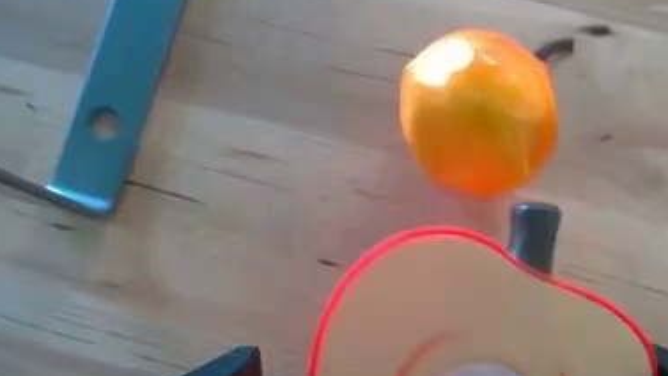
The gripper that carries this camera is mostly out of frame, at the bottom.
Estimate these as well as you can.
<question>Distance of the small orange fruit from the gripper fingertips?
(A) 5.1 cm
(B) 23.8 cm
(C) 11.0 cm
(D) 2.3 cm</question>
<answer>(A) 5.1 cm</answer>
